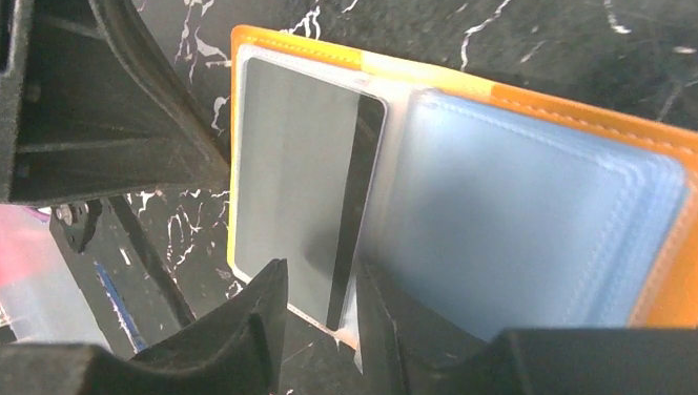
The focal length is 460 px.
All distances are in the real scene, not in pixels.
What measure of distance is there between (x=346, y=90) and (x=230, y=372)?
0.09 meters

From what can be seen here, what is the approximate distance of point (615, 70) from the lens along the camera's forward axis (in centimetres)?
9.9

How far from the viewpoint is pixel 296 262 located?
0.16 m

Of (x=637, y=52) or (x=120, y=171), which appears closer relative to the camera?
(x=637, y=52)

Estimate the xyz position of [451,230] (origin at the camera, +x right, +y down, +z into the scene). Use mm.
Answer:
(26, 9, 119)

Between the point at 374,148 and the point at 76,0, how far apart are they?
0.284 ft

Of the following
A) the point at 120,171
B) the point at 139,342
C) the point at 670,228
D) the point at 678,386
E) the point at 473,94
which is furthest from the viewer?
the point at 139,342

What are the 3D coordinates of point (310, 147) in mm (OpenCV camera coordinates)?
(-12, -16, 146)

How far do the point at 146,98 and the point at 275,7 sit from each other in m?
0.05

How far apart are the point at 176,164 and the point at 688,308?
15.6cm

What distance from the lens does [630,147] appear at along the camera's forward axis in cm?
9.2

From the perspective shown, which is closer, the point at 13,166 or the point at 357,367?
the point at 13,166

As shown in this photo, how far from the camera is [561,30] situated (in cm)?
10.4

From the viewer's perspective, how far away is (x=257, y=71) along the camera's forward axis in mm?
154

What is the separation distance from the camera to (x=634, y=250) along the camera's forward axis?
0.302 ft

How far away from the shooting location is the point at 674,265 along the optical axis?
0.09 meters

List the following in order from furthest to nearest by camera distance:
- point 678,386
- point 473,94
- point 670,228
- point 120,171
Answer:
point 120,171, point 473,94, point 670,228, point 678,386

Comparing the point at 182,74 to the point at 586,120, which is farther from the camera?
the point at 182,74

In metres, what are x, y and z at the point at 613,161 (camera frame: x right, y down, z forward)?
(0.052, -0.007, 0.092)

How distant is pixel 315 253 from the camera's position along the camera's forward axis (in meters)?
0.15

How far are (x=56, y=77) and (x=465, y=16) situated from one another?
0.373 feet

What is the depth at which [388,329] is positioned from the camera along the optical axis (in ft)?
0.29

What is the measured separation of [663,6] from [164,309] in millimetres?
284
